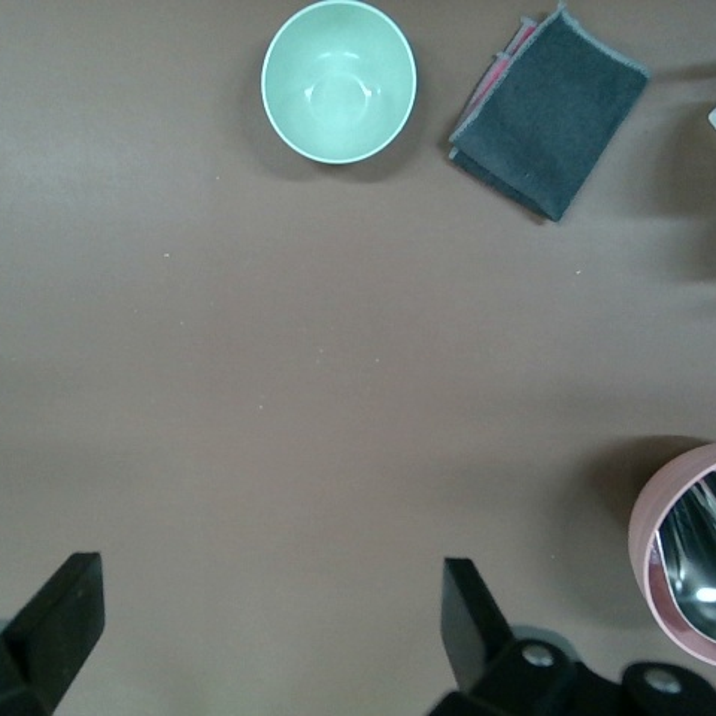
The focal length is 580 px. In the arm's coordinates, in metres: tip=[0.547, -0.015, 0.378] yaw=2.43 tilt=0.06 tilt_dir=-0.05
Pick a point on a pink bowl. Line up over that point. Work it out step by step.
Pink bowl: pixel (680, 473)
Spot straight below the gripper: (319, 362)
Offset right in the picture ≈ 0.299 m
Offset up in the picture ≈ -0.083 m
Picture right, in the arm's axes = (cos(yaw), sin(yaw)) = (cos(2.43), sin(2.43)) = (-0.757, 0.653)
Picture up, in the arm's axes = (-sin(yaw), cos(yaw)) = (-0.653, -0.757)
Move = offset right × picture right + offset up × picture up = 0.299 × (-0.757, 0.653) + (-0.083) × (-0.653, -0.757) = (-0.172, 0.258) m
Goal = tip + move = (0.547, -0.015) + (-0.172, 0.258) = (0.375, 0.243) m
Length of the move = √((-0.172)² + 0.258²) = 0.310 m
Lined up already (within 0.02 m)? 0.310 ≥ 0.02, so no
